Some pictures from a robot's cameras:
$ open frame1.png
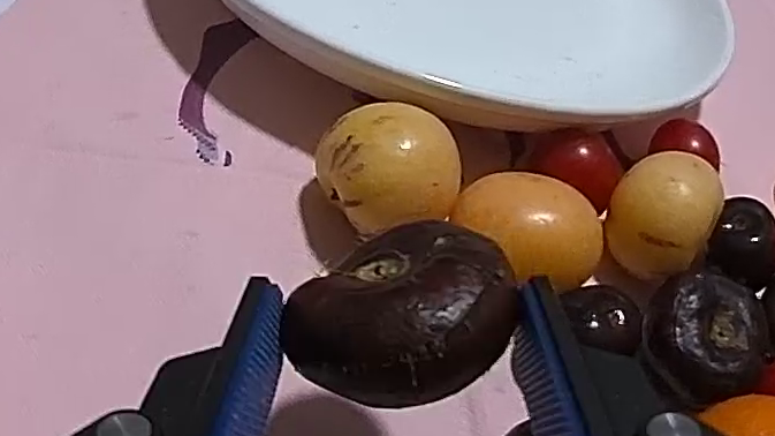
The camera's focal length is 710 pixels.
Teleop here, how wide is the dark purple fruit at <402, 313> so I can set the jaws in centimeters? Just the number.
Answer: 4.0
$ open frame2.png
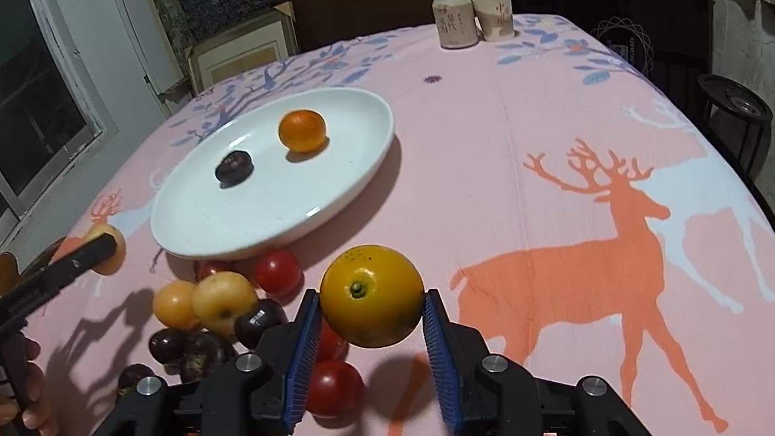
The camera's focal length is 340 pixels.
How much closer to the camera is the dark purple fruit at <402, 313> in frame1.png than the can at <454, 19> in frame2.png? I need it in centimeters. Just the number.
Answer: 34.8
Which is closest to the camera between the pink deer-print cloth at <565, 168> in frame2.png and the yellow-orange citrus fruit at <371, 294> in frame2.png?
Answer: yellow-orange citrus fruit
